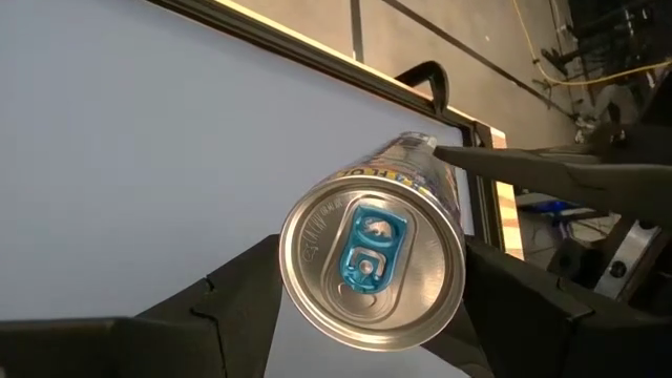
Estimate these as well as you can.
- viewer distance to point column 417, row 352: 48.8 cm
- d(point column 228, row 316, point column 544, row 227): 280.4 cm
- point column 468, row 74–point column 554, row 218 distance: 123.2 cm
- depth to point column 468, row 74: 246.1 cm
- point column 537, row 182 depth: 12.6 cm
